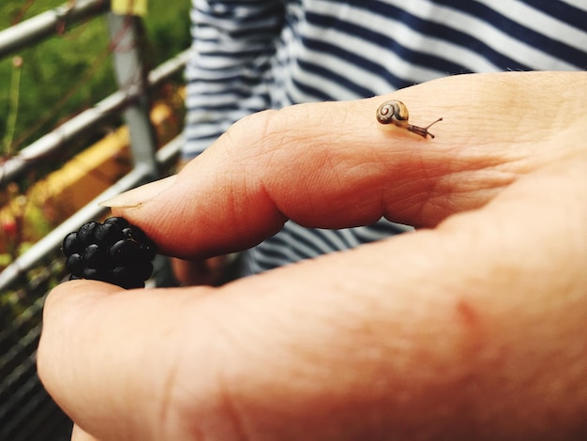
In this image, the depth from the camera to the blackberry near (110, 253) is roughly 6 inches.
